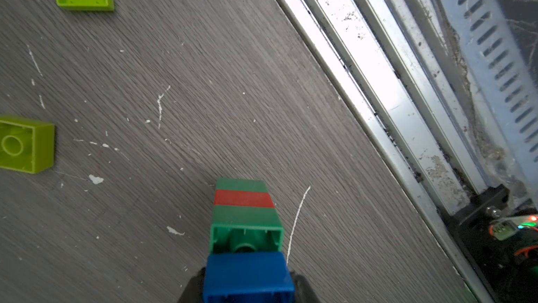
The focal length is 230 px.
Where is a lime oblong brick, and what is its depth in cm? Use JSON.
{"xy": [18, 139], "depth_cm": 15.9}
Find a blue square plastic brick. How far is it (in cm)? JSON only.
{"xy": [248, 289], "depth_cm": 7.9}
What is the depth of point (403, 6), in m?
0.176
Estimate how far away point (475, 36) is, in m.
0.182
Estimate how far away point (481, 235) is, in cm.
21.8
